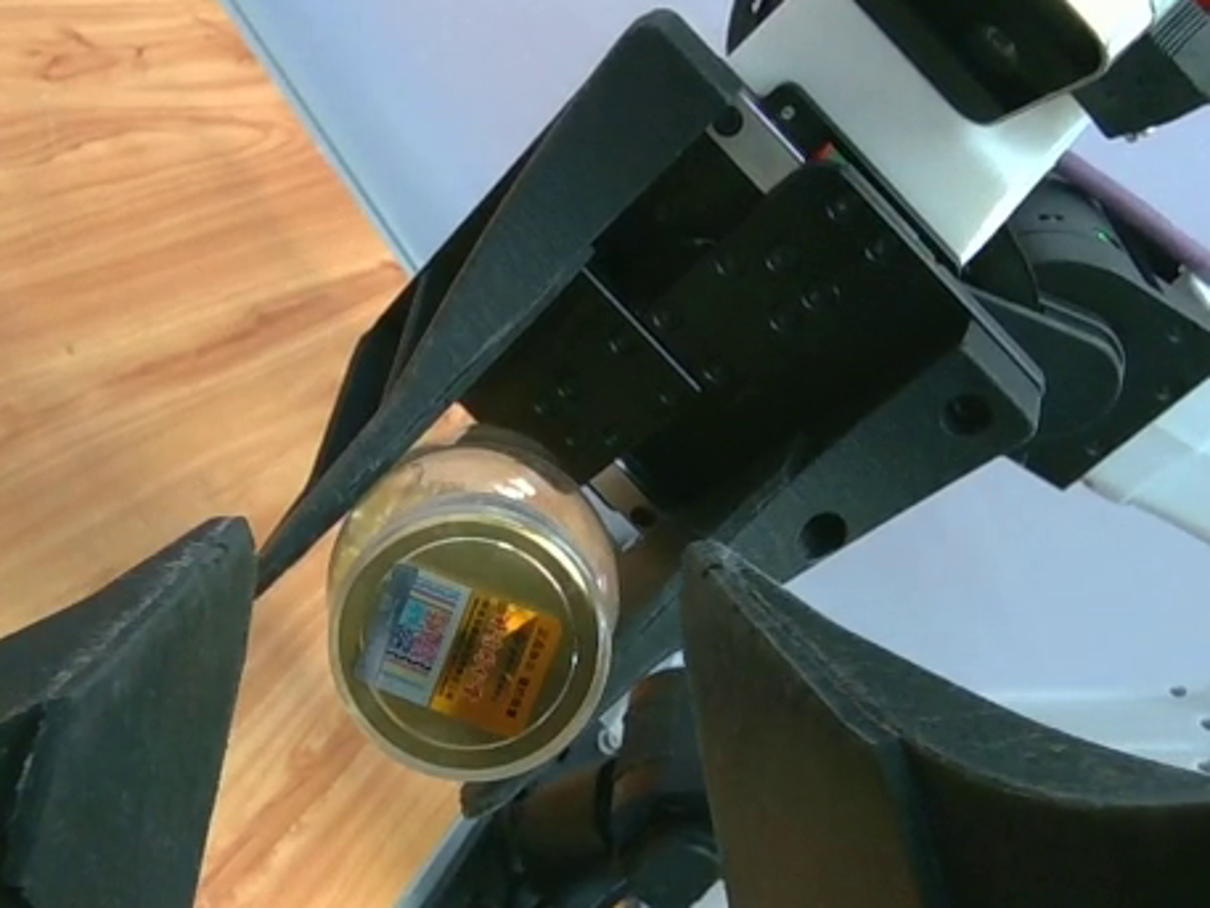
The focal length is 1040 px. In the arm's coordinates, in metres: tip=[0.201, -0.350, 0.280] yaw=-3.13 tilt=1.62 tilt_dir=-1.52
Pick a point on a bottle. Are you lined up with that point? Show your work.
Bottle: pixel (472, 567)
Going straight down, the gripper lands at: (463, 558)
Error right in the image ≈ -0.002 m
Error up in the image ≈ -0.005 m
Image right, in the arm's axes = (cos(yaw), sin(yaw)) = (cos(-3.13), sin(-3.13)) = (-1.000, -0.012)
Image up, in the arm's axes = (-sin(yaw), cos(yaw)) = (0.012, -1.000)
Move = error right × image right + error up × image up = -0.002 × (-1.000, -0.012) + (-0.005) × (0.012, -1.000) = (0.002, 0.005) m
Target = tip + move = (0.201, -0.350) + (0.002, 0.005) = (0.203, -0.345) m
Distance to move = √(0.002² + 0.005²) = 0.005 m
Lined up (within 0.02 m)? 0.005 < 0.02, so yes
